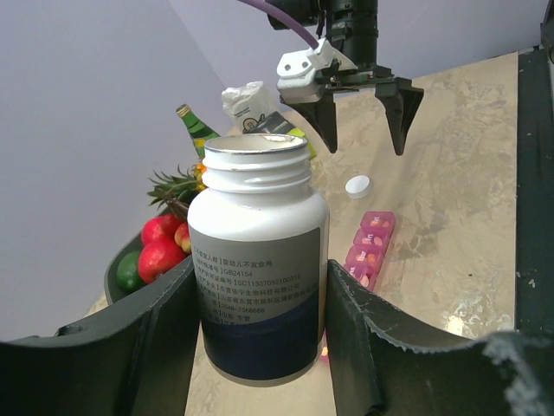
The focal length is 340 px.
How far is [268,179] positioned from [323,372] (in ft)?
1.02

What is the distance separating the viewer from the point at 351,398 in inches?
3.51

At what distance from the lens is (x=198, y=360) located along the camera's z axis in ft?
1.45

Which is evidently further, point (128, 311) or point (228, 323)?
point (228, 323)

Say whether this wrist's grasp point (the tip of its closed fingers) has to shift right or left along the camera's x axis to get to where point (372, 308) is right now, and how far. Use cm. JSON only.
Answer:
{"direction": "right", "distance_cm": 3.2}

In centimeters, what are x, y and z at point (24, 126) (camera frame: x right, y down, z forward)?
(-46.3, -15.0, 59.9)

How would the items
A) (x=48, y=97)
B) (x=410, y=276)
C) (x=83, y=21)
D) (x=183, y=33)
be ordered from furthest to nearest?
1. (x=183, y=33)
2. (x=83, y=21)
3. (x=48, y=97)
4. (x=410, y=276)

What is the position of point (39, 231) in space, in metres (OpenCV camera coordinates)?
(-0.446, 0.039, 0.611)

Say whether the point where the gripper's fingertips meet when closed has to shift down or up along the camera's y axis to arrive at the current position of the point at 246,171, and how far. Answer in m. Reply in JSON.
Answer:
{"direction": "up", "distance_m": 0.036}

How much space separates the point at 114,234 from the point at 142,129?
0.811 ft

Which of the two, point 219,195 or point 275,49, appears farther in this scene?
point 275,49

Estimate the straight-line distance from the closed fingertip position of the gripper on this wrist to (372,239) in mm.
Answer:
289

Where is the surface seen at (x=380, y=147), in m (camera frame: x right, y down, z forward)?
(0.166, -0.107, 0.572)

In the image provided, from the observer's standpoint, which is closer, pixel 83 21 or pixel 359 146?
pixel 359 146

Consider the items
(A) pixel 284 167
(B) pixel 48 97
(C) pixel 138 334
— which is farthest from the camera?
(B) pixel 48 97

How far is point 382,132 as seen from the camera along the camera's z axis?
604 mm

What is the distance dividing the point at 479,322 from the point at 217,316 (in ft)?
0.96

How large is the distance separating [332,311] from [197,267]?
0.05 metres

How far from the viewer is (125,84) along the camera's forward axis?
29.43 inches

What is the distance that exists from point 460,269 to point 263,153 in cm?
33.1

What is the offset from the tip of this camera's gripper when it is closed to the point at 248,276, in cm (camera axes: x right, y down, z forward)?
(-0.2, -0.4, -4.4)

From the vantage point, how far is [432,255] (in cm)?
38.3

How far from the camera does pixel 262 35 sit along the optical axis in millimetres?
805

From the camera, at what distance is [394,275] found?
1.276 feet

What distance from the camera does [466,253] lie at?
0.36 m

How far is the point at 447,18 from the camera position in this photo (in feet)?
2.05

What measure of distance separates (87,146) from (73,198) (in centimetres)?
11.0
